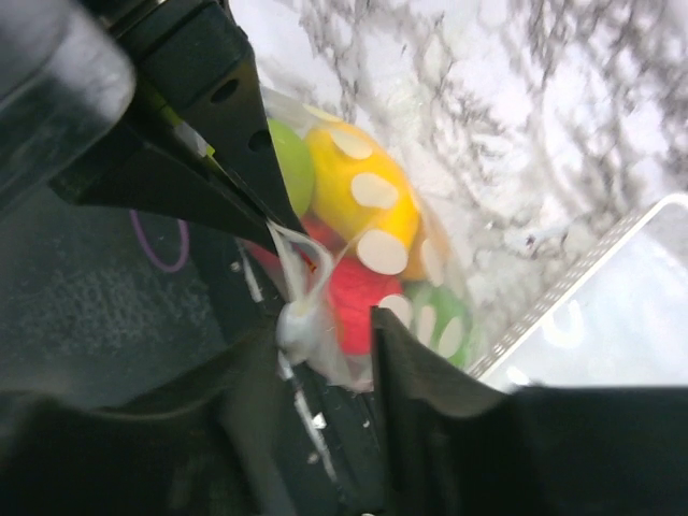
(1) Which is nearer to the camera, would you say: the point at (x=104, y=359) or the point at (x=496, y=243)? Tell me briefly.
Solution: Looks like the point at (x=496, y=243).
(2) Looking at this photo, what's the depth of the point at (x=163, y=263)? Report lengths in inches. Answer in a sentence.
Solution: I'd say 20.3 inches.
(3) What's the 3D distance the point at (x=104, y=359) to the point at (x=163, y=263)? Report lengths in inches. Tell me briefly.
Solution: Around 5.8 inches, point to point.
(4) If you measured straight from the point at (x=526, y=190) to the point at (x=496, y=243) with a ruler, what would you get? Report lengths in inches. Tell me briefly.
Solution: About 2.5 inches.
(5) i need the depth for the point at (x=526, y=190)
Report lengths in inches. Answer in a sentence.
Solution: That's 17.8 inches.
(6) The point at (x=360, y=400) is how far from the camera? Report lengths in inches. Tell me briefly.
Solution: About 19.0 inches.
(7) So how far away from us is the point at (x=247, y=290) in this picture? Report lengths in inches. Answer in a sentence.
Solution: The camera is 19.7 inches from the point at (x=247, y=290).
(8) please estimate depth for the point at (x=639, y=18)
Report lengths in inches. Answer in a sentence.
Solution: I'd estimate 17.1 inches.
